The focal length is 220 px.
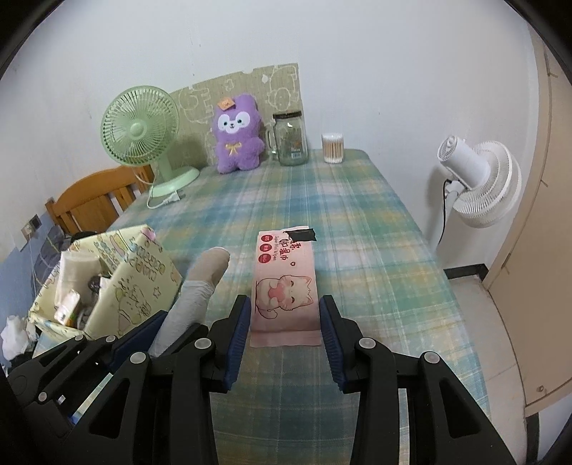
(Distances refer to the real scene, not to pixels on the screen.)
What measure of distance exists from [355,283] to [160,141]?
0.53 meters

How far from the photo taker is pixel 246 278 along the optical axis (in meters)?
0.27

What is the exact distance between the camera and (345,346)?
0.08 meters

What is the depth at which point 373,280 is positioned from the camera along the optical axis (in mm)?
239

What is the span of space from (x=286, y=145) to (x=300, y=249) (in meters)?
0.44

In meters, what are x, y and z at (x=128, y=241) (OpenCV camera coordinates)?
(-0.191, -0.005, 0.221)

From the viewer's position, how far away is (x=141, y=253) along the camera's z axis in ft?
0.65

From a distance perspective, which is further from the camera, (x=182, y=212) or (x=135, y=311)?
(x=182, y=212)

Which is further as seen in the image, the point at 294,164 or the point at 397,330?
the point at 294,164

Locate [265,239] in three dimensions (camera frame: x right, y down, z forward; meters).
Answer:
(-0.014, -0.005, 0.160)

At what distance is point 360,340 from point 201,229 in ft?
1.15

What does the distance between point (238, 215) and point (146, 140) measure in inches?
12.60

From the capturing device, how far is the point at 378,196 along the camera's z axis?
0.38 meters

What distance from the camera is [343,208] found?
35.8cm

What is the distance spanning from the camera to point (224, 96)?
0.51m

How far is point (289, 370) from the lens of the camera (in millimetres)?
177

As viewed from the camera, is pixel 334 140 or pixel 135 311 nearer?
pixel 135 311
